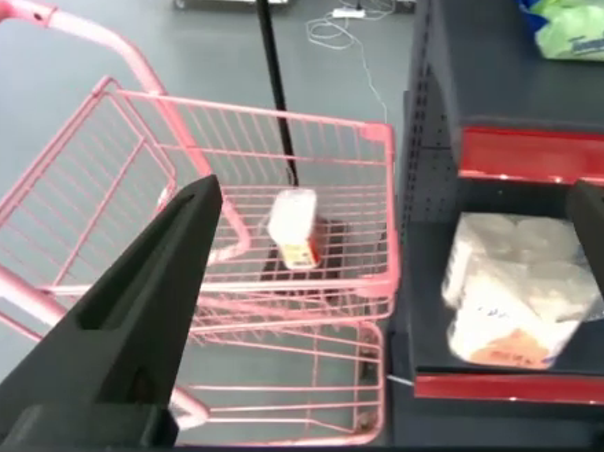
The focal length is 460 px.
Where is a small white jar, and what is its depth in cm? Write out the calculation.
Position in the image: (292, 227)
Edges: (267, 230), (315, 229)
Apparent span = √((315 - 267)² + (230 - 229)²) = 48 px
Actual span ≈ 6.8 cm
Depth = focal length · actual span / apparent span = 460 · 6.8 / 48 = 65.2 cm
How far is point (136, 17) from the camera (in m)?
2.527
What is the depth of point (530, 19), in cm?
44.0
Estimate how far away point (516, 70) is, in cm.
40.7
